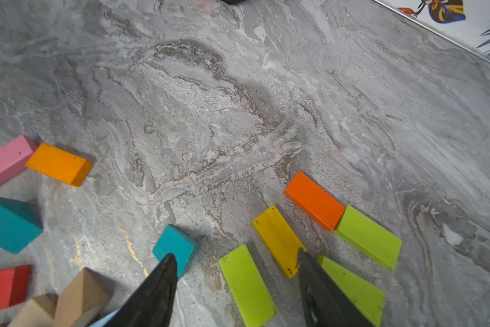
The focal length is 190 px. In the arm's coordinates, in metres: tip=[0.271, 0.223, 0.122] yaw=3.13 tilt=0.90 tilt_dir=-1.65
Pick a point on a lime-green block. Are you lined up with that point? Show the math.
Lime-green block: at (246, 284)
Spot straight below the gripper: (231, 257)
Gap right in the image ≈ 0.014 m
Gap up in the image ≈ -0.022 m
Image right, in the arm's axes = (cos(yaw), sin(yaw)) = (cos(3.13), sin(3.13)) = (-1.000, 0.012)
Image up, in the arm's axes = (-sin(yaw), cos(yaw)) = (-0.012, -1.000)
Move = gap right × image right + gap up × image up = 0.014 × (-1.000, 0.012) + (-0.022) × (-0.012, -1.000) = (-0.014, 0.022) m
Target = tip + move = (0.271, 0.223) + (-0.014, 0.022) = (0.257, 0.245) m
Length of the move = √((-0.014)² + 0.022²) = 0.026 m
Lined up (within 0.02 m)? 0.026 ≥ 0.02, so no
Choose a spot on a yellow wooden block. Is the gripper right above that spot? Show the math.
Yellow wooden block: at (281, 240)
Spot straight below the gripper: (231, 257)
Gap right in the image ≈ 0.049 m
Gap up in the image ≈ 0.014 m
Image right, in the arm's axes = (cos(yaw), sin(yaw)) = (cos(3.13), sin(3.13)) = (-1.000, 0.012)
Image up, in the arm's axes = (-sin(yaw), cos(yaw)) = (-0.012, -1.000)
Move = gap right × image right + gap up × image up = 0.049 × (-1.000, 0.012) + 0.014 × (-0.012, -1.000) = (-0.049, -0.013) m
Target = tip + move = (0.271, 0.223) + (-0.049, -0.013) = (0.222, 0.210) m
Length of the move = √((-0.049)² + (-0.013)²) = 0.051 m
Lined up (within 0.02 m)? 0.051 ≥ 0.02, so no
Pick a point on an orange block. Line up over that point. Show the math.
Orange block: at (304, 192)
Spot straight below the gripper: (231, 257)
Gap right in the image ≈ 0.077 m
Gap up in the image ≈ 0.060 m
Image right, in the arm's axes = (cos(yaw), sin(yaw)) = (cos(3.13), sin(3.13)) = (-1.000, 0.012)
Image up, in the arm's axes = (-sin(yaw), cos(yaw)) = (-0.012, -1.000)
Move = gap right × image right + gap up × image up = 0.077 × (-1.000, 0.012) + 0.060 × (-0.012, -1.000) = (-0.078, -0.059) m
Target = tip + move = (0.271, 0.223) + (-0.078, -0.059) = (0.193, 0.164) m
Length of the move = √((-0.078)² + (-0.059)²) = 0.098 m
Already lined up (within 0.02 m)? 0.098 ≥ 0.02, so no
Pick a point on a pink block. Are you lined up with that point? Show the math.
Pink block: at (22, 149)
Spot straight below the gripper: (231, 257)
Gap right in the image ≈ -0.236 m
Gap up in the image ≈ 0.098 m
Image right, in the arm's axes = (cos(yaw), sin(yaw)) = (cos(3.13), sin(3.13)) = (-1.000, 0.012)
Image up, in the arm's axes = (-sin(yaw), cos(yaw)) = (-0.012, -1.000)
Move = gap right × image right + gap up × image up = -0.236 × (-1.000, 0.012) + 0.098 × (-0.012, -1.000) = (0.235, -0.101) m
Target = tip + move = (0.271, 0.223) + (0.235, -0.101) = (0.506, 0.122) m
Length of the move = √(0.235² + (-0.101)²) = 0.256 m
Lined up (within 0.02 m)? 0.256 ≥ 0.02, so no
